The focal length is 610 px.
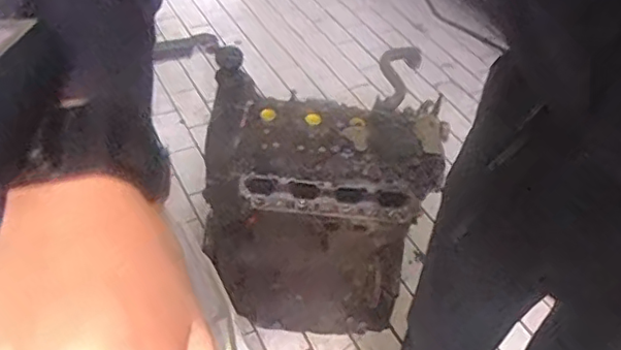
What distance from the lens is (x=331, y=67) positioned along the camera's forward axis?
246.6cm

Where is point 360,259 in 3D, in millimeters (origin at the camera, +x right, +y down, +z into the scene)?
(110, 185, 1327)

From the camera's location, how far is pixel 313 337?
1461mm

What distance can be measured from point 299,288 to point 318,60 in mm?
1344

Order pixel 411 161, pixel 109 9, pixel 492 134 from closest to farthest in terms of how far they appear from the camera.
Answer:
pixel 109 9 → pixel 492 134 → pixel 411 161

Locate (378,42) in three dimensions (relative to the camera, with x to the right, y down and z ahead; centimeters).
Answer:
(28.2, -55.2, 252.7)

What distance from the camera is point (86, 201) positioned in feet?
0.74

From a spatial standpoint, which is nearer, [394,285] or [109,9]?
[109,9]

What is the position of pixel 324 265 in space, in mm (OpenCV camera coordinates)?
(31, 202, 1347)

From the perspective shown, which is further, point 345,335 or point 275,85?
point 275,85

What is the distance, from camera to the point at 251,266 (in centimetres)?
135.2

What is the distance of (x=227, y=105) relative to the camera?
113.2 cm

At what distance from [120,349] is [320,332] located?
1303 millimetres

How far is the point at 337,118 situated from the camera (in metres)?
1.19

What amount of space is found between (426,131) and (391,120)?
2.79 inches

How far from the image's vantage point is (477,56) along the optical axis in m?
2.56

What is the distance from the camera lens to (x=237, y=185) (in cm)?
117.8

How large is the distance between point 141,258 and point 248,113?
927 millimetres

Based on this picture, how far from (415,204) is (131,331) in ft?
3.50

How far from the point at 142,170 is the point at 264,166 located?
2.850 feet

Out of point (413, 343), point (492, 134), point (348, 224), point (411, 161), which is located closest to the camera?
point (492, 134)

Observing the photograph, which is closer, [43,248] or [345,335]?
[43,248]

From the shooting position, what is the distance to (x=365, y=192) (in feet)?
3.98
